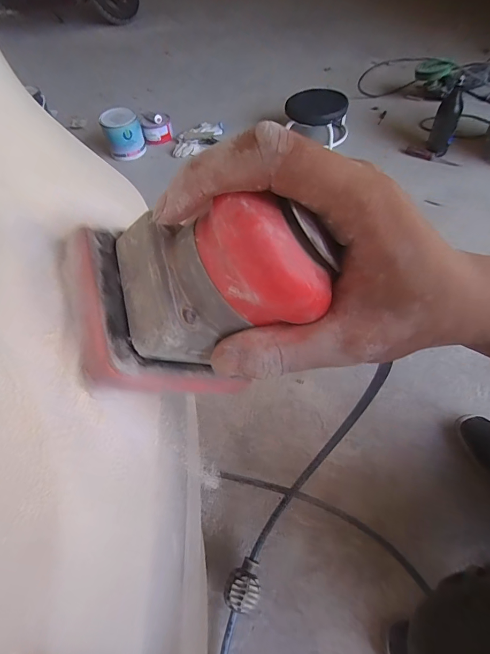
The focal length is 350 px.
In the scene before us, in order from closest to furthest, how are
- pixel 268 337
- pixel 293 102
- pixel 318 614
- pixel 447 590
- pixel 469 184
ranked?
pixel 268 337, pixel 447 590, pixel 318 614, pixel 469 184, pixel 293 102

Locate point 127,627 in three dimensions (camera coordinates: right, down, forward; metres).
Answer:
(-0.035, 0.090, 0.107)

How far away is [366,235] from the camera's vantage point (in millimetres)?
127

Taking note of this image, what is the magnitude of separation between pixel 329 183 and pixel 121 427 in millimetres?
114

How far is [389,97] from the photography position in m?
1.723

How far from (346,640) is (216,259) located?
690 mm

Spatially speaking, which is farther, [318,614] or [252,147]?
[318,614]

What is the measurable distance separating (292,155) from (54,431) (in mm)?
116

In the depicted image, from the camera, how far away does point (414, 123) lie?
1.575 m

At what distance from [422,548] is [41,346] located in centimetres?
77.5

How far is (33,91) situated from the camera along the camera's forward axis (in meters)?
1.646

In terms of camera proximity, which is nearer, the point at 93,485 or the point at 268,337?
the point at 93,485

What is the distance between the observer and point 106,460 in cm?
12.2

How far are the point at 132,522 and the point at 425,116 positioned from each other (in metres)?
1.960

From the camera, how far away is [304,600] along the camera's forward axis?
591 millimetres

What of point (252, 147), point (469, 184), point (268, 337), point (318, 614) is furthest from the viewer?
point (469, 184)

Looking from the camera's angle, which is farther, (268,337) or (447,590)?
(447,590)

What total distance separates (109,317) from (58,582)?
0.272ft

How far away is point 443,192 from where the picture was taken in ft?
4.397

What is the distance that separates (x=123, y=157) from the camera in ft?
4.993

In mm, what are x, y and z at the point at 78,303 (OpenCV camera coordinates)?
(-65, -9, 138)

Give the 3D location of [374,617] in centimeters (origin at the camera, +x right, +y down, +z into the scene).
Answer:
(21.0, 47.0, 57.3)

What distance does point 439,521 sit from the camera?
2.203 feet
